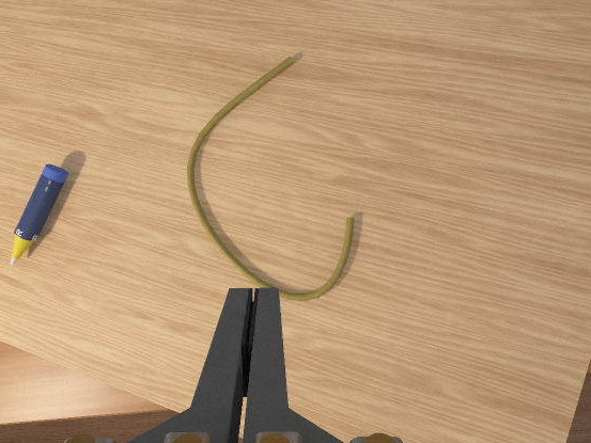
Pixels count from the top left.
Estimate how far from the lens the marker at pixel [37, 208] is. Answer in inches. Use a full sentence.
From the viewpoint of this photo, the marker at pixel [37, 208] is 13.6 in away.
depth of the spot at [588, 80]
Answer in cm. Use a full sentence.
The range from the camera to the spot at [588, 80] is 27.0 cm.
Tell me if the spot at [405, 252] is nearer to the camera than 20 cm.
no
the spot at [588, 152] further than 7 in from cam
yes
